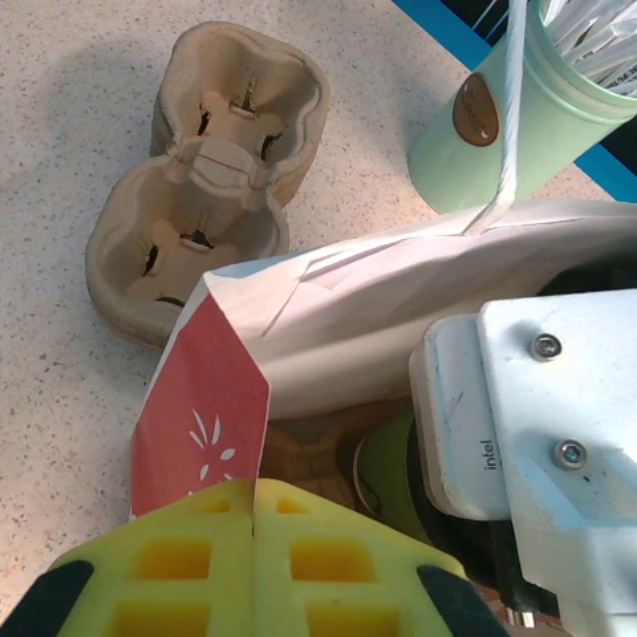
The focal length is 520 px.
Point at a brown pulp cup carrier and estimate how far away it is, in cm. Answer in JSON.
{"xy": [242, 102], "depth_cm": 36.2}
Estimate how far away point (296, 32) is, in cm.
48.9
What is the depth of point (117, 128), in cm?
40.2
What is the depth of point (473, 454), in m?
0.096
